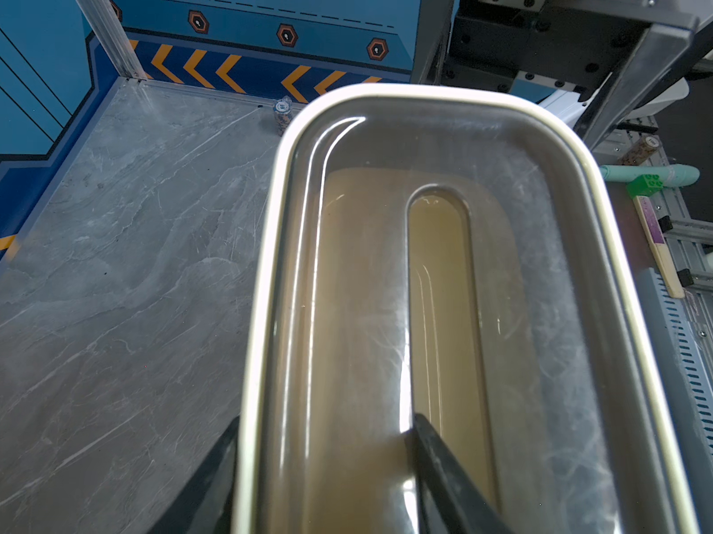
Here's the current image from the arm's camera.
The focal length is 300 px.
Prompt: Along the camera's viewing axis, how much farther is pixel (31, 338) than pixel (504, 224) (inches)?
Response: Around 12.8in.

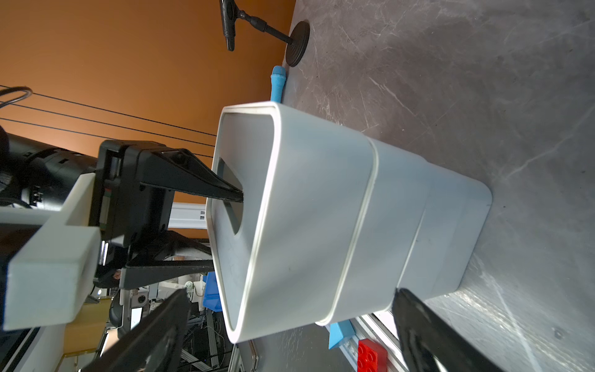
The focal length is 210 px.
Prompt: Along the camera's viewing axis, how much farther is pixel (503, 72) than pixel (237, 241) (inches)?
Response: Around 3.1in.

